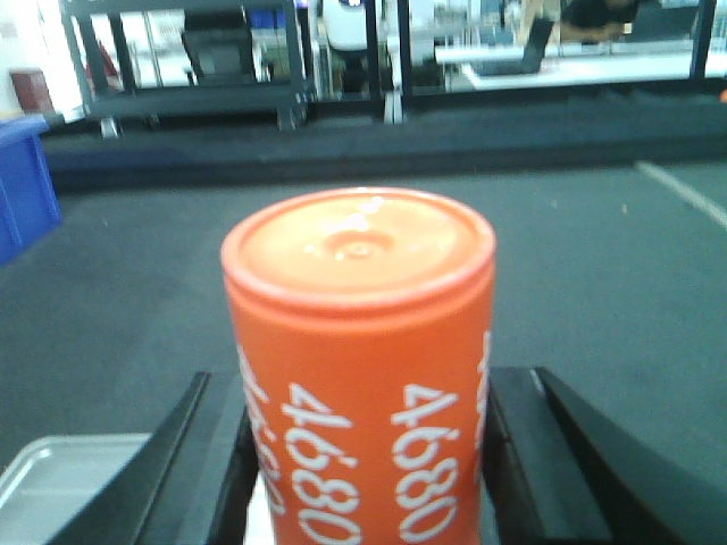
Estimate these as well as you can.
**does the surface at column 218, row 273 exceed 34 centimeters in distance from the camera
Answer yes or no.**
Yes

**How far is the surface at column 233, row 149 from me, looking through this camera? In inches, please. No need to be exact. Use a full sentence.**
Relative to the camera, the surface at column 233, row 149 sits at a depth of 40 inches.

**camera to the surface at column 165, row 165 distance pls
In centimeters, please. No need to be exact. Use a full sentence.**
Seen from the camera, the surface at column 165, row 165 lies at a depth of 103 centimeters.

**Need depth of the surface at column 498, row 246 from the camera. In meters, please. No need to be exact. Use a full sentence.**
The depth of the surface at column 498, row 246 is 0.73 meters.

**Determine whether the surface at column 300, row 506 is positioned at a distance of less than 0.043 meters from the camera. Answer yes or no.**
No

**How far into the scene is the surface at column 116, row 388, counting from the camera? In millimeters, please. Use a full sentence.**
The depth of the surface at column 116, row 388 is 519 millimeters.

